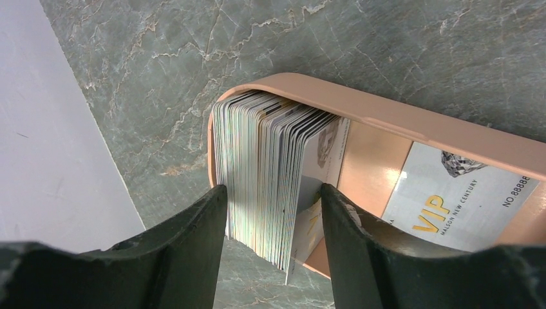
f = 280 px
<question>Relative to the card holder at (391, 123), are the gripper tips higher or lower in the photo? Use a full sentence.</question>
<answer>The gripper tips are lower in the photo.</answer>
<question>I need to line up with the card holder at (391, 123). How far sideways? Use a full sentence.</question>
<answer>To line the gripper up with the card holder at (391, 123), it needs to move 0.047 metres right.</answer>
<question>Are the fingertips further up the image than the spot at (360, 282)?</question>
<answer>Yes.</answer>
